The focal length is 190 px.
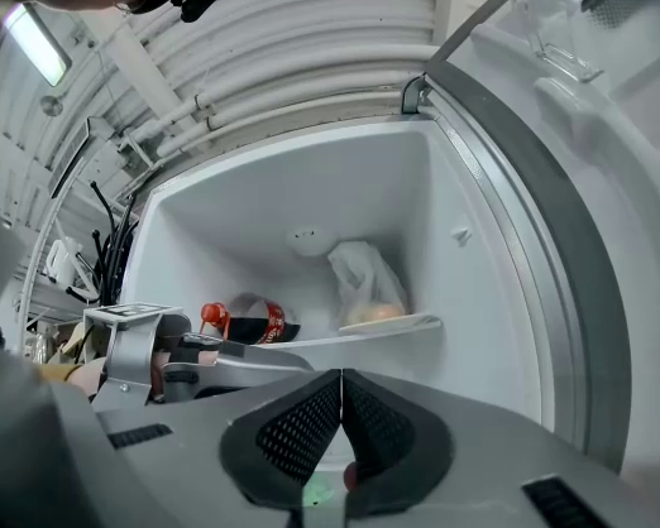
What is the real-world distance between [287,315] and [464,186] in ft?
1.594

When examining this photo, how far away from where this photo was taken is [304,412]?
2.52 inches

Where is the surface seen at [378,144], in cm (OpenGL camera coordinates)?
(6.0, 15.3, -22.0)

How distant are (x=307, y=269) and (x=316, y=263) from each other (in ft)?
0.179

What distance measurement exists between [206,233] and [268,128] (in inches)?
44.79

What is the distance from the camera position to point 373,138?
0.701ft

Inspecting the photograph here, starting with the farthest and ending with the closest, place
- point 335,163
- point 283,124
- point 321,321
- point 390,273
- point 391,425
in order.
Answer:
1. point 283,124
2. point 321,321
3. point 390,273
4. point 335,163
5. point 391,425

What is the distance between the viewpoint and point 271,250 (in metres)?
0.433

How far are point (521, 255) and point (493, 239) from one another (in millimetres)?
33

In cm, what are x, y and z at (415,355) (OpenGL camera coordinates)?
(19.8, -21.3, -39.1)

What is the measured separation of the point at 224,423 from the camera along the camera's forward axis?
0.043 metres

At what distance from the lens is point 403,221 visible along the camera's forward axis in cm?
34.1

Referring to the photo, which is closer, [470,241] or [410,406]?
[410,406]

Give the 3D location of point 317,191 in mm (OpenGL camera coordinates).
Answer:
(-19, 112, -287)

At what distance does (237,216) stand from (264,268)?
0.733 feet

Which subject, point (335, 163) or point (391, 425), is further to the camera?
point (335, 163)

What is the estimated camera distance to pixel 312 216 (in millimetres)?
338

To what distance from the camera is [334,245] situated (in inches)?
16.62

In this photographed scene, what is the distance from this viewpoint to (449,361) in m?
0.226

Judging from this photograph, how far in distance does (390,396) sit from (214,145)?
1611 mm

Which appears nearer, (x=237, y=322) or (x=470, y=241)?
(x=470, y=241)

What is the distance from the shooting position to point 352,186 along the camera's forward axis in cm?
28.2

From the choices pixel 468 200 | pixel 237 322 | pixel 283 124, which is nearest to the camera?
pixel 468 200
